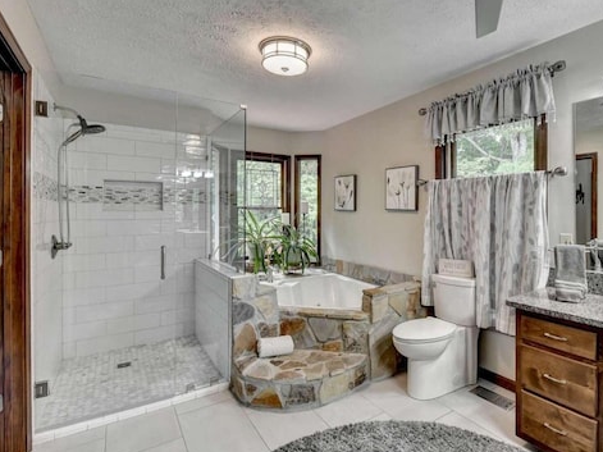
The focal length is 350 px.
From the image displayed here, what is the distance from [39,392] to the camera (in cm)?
241

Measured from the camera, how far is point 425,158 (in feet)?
10.3

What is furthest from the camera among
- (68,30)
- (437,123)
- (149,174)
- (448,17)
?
(149,174)

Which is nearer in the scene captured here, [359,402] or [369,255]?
[359,402]

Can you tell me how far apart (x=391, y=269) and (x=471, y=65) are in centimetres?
206

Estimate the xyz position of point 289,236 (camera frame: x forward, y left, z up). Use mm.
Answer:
(4329, 113, -124)

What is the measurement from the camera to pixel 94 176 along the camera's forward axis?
339cm

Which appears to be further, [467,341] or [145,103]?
[145,103]

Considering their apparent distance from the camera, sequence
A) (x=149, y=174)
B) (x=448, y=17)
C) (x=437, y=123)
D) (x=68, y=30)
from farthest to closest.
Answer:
(x=149, y=174)
(x=437, y=123)
(x=68, y=30)
(x=448, y=17)

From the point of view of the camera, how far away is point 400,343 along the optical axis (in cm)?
242

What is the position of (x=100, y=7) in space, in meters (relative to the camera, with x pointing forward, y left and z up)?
(2.13, 1.14, 1.26)

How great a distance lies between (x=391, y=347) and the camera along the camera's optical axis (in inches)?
111

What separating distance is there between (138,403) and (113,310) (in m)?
1.21

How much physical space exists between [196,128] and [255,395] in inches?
97.1

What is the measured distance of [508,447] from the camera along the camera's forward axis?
1.84 meters

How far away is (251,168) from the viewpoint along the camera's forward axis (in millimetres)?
4433

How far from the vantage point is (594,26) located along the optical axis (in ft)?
6.31

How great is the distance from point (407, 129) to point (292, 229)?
181 centimetres

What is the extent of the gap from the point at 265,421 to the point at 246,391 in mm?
255

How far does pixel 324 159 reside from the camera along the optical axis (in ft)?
15.3

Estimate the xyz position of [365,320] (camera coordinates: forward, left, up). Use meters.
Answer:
(2.71, -0.52, -0.75)

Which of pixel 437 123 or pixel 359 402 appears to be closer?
pixel 359 402

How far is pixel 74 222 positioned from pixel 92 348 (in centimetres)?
116
